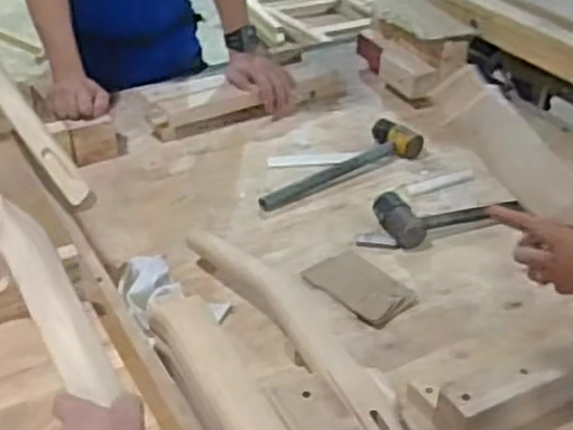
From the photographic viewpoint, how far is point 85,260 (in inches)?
34.88

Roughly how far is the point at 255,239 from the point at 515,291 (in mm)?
385

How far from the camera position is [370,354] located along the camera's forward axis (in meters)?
0.948

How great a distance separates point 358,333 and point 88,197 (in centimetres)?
37.9

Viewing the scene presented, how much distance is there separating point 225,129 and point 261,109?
77 mm

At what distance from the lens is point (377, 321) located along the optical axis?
0.998m

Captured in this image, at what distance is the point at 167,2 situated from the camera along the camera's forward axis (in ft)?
4.945

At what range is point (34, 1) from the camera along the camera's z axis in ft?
4.560

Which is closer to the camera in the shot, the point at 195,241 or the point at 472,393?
the point at 472,393

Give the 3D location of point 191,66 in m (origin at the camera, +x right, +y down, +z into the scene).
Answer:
(-0.207, -0.318, 1.709)

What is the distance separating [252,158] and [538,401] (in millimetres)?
702

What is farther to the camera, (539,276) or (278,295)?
(278,295)

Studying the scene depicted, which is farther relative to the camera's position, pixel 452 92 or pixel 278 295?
pixel 278 295

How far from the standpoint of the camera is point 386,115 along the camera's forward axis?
1.449m

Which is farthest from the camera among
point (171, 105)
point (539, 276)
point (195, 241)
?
point (171, 105)

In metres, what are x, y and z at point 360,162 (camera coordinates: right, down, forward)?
(0.124, -0.085, 1.327)

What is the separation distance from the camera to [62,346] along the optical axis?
0.587 m

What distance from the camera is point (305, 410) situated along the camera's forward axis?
0.790 m

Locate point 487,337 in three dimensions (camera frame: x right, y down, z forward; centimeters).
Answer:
(25.2, 15.6, 97.1)

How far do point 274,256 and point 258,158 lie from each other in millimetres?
307

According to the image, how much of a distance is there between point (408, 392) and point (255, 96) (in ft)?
2.411

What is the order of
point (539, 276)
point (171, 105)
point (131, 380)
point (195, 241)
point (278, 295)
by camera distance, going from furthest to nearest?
point (171, 105) > point (195, 241) > point (278, 295) > point (539, 276) > point (131, 380)

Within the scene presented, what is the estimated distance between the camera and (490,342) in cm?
95.6
